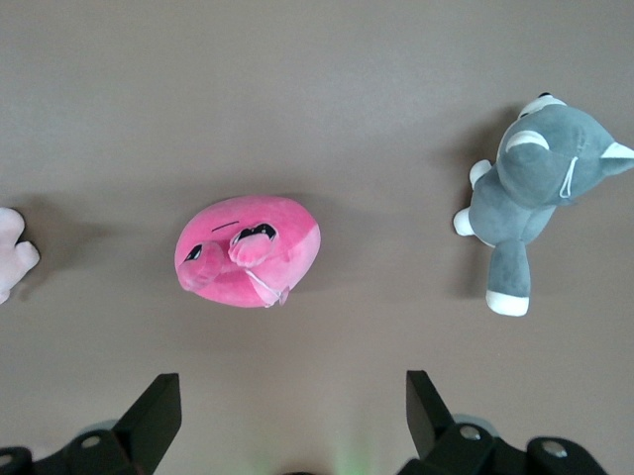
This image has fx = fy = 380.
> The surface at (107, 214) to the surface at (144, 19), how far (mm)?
277mm
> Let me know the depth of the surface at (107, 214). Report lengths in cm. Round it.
57cm
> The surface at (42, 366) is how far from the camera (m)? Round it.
0.64m
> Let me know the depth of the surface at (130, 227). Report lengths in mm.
576mm
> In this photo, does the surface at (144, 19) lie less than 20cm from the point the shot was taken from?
no
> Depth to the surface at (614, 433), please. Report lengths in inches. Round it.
27in
